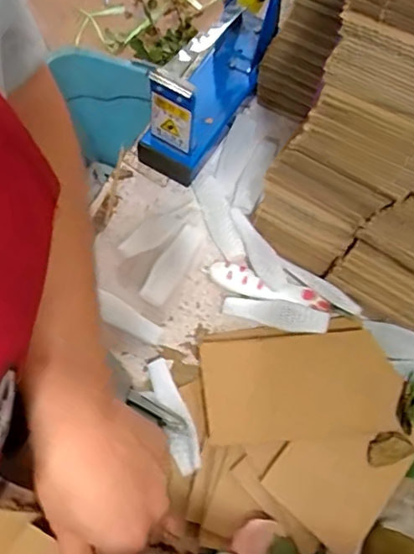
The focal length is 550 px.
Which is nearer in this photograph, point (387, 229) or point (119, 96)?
point (387, 229)

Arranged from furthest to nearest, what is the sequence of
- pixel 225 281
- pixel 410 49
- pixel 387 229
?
pixel 225 281
pixel 387 229
pixel 410 49

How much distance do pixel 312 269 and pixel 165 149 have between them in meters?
0.18

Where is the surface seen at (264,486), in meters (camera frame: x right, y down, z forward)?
(0.040, 0.150, 0.401)

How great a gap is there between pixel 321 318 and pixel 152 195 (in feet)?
0.65

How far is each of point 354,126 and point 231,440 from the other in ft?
0.76

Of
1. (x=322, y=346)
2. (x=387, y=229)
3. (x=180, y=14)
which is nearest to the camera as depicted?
(x=387, y=229)

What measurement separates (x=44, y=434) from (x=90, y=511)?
0.05m

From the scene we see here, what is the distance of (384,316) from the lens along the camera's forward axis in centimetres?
47.6

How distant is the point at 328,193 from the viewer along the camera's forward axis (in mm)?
402

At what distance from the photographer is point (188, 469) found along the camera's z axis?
0.43m

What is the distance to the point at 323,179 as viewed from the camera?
0.39 metres

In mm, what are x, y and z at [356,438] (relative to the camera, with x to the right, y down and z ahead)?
(110, 119, 419)

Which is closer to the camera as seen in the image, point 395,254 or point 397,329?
point 395,254

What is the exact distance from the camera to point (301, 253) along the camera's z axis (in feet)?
1.59

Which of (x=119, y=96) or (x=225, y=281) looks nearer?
(x=225, y=281)

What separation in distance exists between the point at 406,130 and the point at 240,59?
0.952 ft

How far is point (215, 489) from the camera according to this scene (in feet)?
1.34

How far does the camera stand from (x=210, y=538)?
40.1 cm

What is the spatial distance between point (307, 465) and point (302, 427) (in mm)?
26

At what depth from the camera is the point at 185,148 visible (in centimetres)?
51.0

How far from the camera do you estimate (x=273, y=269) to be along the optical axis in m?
0.49

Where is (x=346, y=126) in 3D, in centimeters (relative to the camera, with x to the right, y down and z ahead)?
(8.4, -9.2, 34.1)
